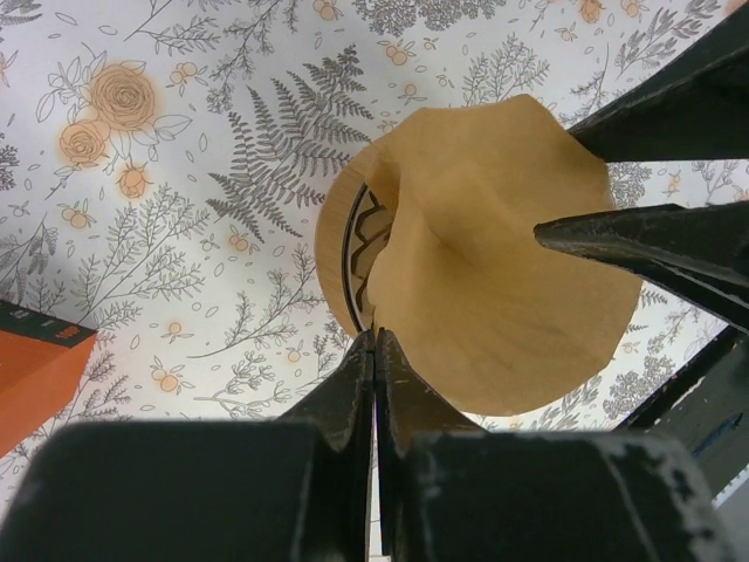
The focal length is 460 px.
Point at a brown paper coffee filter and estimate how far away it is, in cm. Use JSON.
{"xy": [506, 322], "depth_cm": 18.4}
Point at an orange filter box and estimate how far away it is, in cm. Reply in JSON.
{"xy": [45, 350], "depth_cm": 26.9}
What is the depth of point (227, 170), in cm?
32.8
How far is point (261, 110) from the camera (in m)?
0.327
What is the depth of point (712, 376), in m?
0.437
